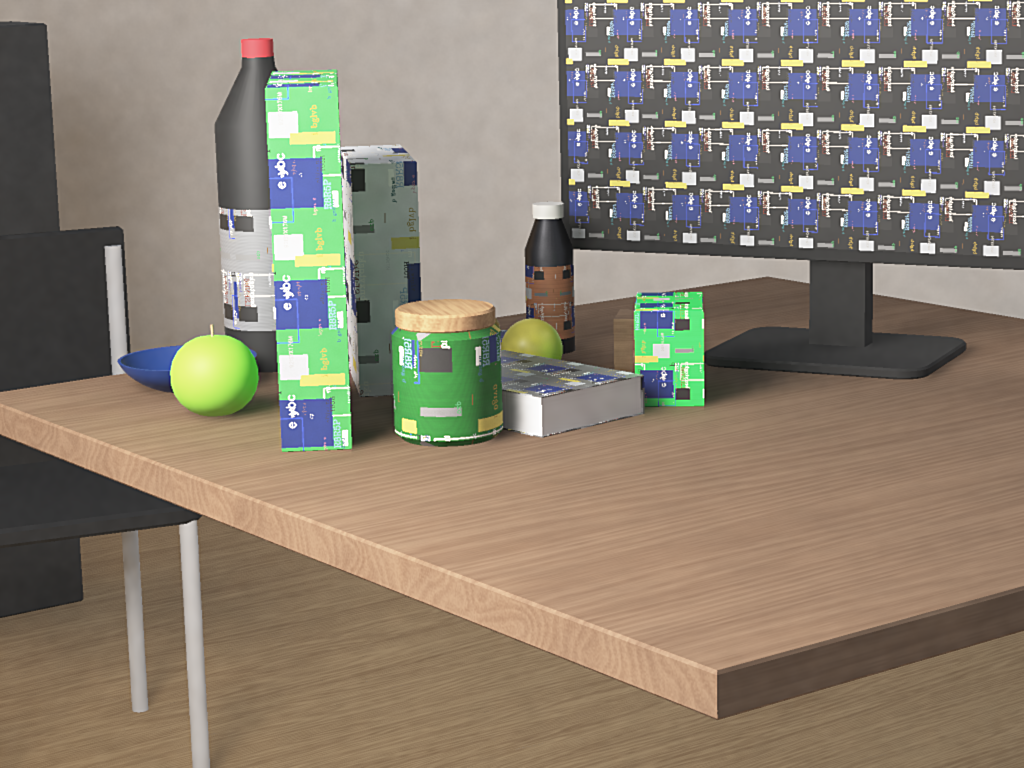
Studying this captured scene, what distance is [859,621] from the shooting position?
1.422 metres

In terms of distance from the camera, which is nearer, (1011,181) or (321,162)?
(321,162)

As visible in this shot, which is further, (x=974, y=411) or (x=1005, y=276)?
(x=1005, y=276)

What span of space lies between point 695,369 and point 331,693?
7.445 feet

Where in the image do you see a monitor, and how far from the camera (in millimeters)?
(799, 151), 2205 millimeters

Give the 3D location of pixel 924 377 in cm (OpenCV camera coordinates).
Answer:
(37.4, -0.6, 212.9)

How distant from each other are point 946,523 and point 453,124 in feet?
13.308

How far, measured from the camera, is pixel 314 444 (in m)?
1.901

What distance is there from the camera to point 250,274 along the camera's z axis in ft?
7.252

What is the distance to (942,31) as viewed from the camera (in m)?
2.123

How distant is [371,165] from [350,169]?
0.063 feet

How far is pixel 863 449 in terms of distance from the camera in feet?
6.102

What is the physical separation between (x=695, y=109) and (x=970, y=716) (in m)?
2.008

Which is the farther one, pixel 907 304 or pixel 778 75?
pixel 907 304

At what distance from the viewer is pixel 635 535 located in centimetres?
162.6

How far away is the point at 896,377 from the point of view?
2121 mm

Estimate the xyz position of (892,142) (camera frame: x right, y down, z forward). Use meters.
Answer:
(0.351, -0.223, 2.163)

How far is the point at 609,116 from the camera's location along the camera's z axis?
2.283 m
